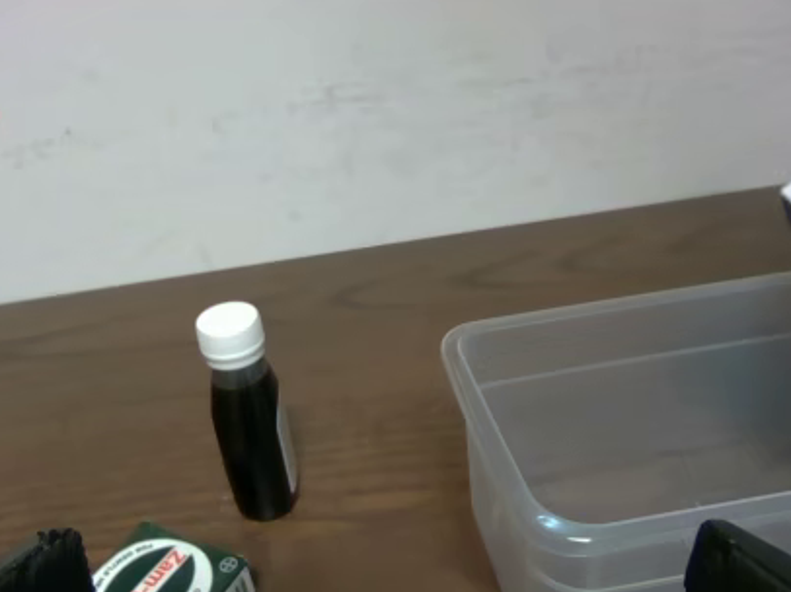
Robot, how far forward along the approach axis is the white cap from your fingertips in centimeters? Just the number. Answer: 19.9
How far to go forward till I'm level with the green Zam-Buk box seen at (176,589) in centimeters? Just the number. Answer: 13.0
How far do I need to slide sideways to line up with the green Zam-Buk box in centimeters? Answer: left by 8.6
